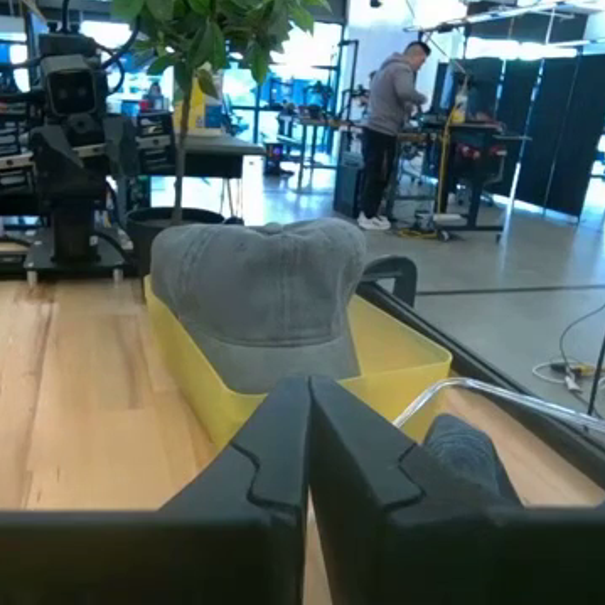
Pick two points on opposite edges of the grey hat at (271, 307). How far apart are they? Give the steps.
Real size ~ 14.4 cm
Edge pixels: (172, 311), (347, 304)
Apparent size = sqrt((347 - 172)**2 + (311 - 304)**2) = 175 px
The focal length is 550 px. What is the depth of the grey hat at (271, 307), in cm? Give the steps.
Depth = focal length * real size / apparent size = 550 * 14.4 / 175 = 45.3 cm
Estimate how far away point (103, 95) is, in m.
0.55
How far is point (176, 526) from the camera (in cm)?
3.4
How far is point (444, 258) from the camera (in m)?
4.01
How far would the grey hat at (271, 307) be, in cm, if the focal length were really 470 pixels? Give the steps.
Depth = focal length * real size / apparent size = 470 * 14.4 / 175 = 38.7 cm
